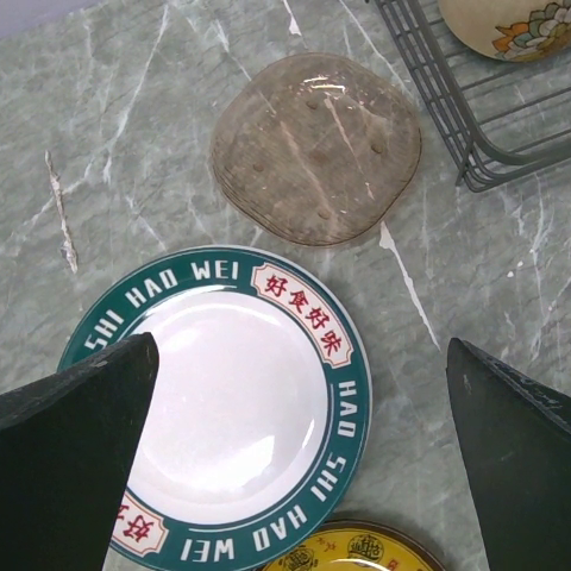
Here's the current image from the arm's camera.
[request] In this image, is the green-rimmed plate at (x=250, y=449) less than 100 mm from the tips of the fingers? (Y/N)
[reply] N.
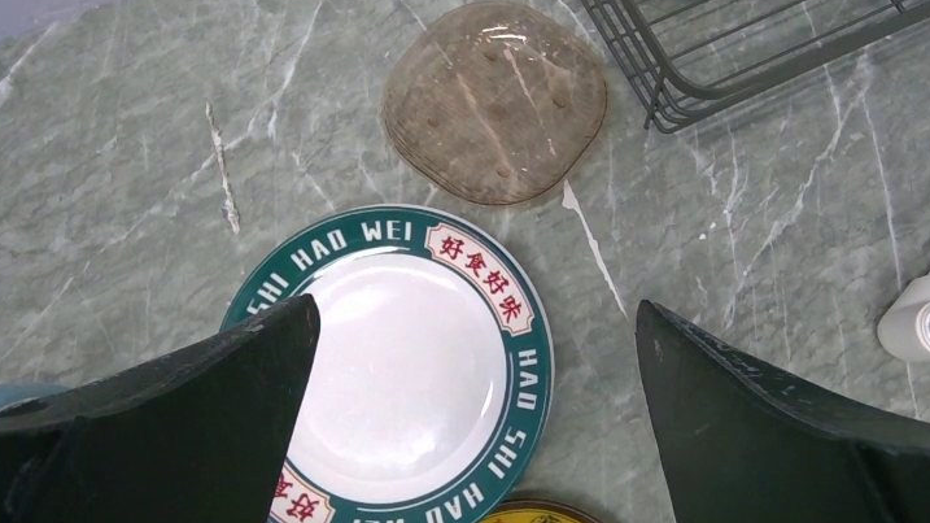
[request] In this image, is the green-rimmed plate at (x=424, y=405) less than 400 mm from the tips of the fingers? (Y/N)
[reply] Y.
